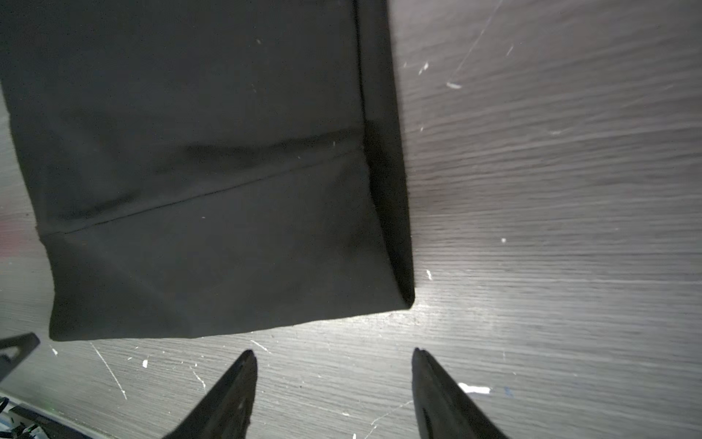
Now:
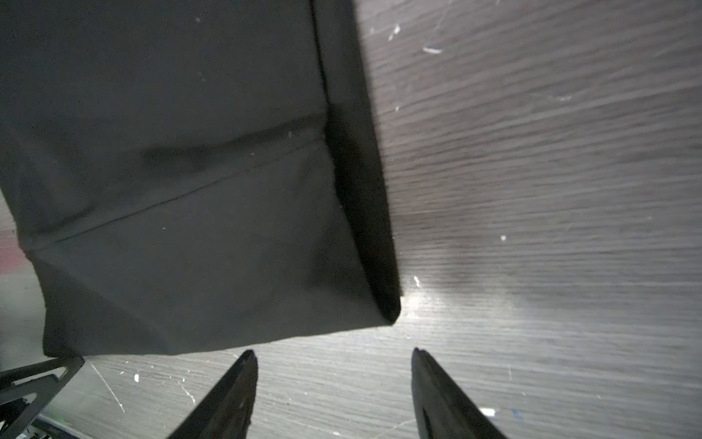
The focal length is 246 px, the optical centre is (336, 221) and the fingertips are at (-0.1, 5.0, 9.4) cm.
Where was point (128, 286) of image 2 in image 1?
[159, 269]
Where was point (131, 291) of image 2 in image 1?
[162, 274]
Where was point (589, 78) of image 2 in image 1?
[575, 118]
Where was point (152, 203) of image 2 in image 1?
[196, 194]
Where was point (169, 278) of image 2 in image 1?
[204, 263]
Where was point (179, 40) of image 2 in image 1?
[239, 56]
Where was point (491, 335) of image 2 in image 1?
[490, 322]
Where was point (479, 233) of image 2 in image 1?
[484, 235]
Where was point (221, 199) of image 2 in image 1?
[266, 194]
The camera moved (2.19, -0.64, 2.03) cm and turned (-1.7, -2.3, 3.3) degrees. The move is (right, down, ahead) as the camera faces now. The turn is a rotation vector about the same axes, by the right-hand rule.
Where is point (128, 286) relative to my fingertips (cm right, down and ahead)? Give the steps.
Same point in image 1: (159, 269)
Lens distortion: small
Corrected for the turn = (159, 269) rotated by (1.7, 2.3, -3.3) degrees = (177, 270)
Disparity in x = 177 - 128 = 49 px
Pixels from centre = 177 - 336 = -159 px
Depth = (focal length * move right - pixels from centre * move ahead) / disparity = (246 * 2.19 - (-159) * 2.03) / 49 = (538.74 - (-322.77)) / 49 = 861.51 / 49 = 17.6 cm
Right of the camera ≈ -14.9 cm
Down from the camera ≈ 4.3 cm
Offset = (right, down, depth) - fingertips = (-14.9, 4.3, 17.6) - (-0.1, 5.0, 9.4) = (-14.8, -0.7, 8.2) cm
Between the fingers? no
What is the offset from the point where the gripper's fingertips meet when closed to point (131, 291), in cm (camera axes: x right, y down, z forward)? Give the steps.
Same point in image 1: (162, 274)
Lens distortion: small
Corrected for the turn = (162, 274) rotated by (1.7, 2.3, -3.3) degrees = (180, 274)
Disparity in x = 180 - 131 = 49 px
Pixels from centre = 180 - 336 = -156 px
Depth = (focal length * move right - pixels from centre * move ahead) / disparity = (246 * 2.19 - (-156) * 2.03) / 49 = (538.74 - (-316.68)) / 49 = 855.42 / 49 = 17.5 cm
Right of the camera ≈ -14.6 cm
Down from the camera ≈ 4.6 cm
Offset = (right, down, depth) - fingertips = (-14.6, 4.6, 17.5) - (-0.1, 5.0, 9.4) = (-14.5, -0.4, 8.1) cm
Between the fingers? no
